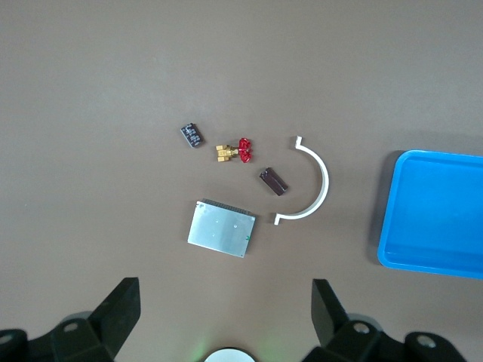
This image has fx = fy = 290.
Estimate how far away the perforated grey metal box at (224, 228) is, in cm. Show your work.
Actual size ≈ 13.0 cm
Opposite edges: (192, 219), (250, 235)
Size in pixels = √((250 − 192)² + (235 − 219)²) = 60 px
Distance from the camera = focal length × actual size / size in pixels = 290 × 13.0 / 60 = 62.8 cm
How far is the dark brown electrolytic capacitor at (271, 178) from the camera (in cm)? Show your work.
Actual size ≈ 6.5 cm
Opposite edges: (263, 170), (285, 192)
Size in pixels = √((285 − 263)² + (192 − 170)²) = 31 px
Distance from the camera = focal length × actual size / size in pixels = 290 × 6.5 / 31 = 60.8 cm
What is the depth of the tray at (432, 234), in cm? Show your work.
Actual size ≈ 26.4 cm
Opposite edges: (429, 272), (442, 153)
Size in pixels = √((442 − 429)² + (272 − 153)²) = 120 px
Distance from the camera = focal length × actual size / size in pixels = 290 × 26.4 / 120 = 63.8 cm
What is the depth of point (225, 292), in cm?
70.7
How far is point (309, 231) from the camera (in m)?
0.67
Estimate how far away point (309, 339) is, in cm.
71.7
